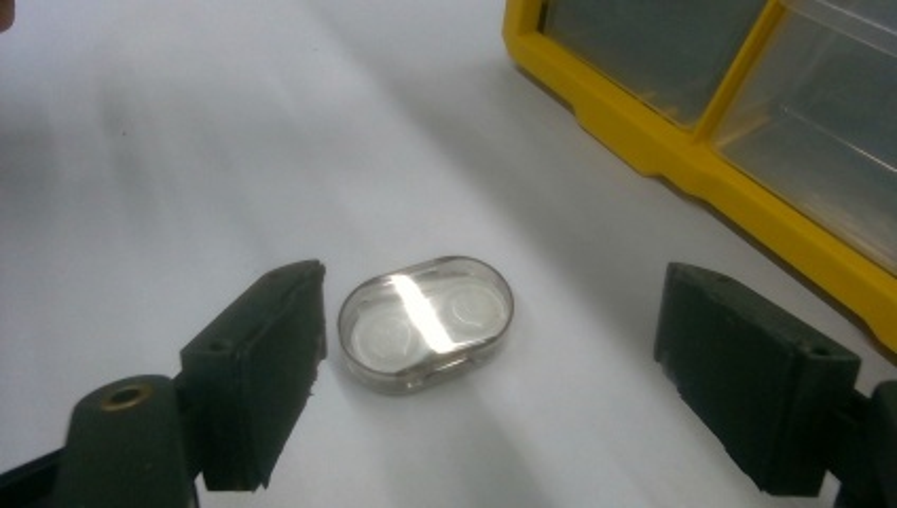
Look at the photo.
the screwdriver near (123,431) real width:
Not in frame
case pixel:
(426,322)
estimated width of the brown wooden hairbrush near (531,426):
No brown wooden hairbrush in view
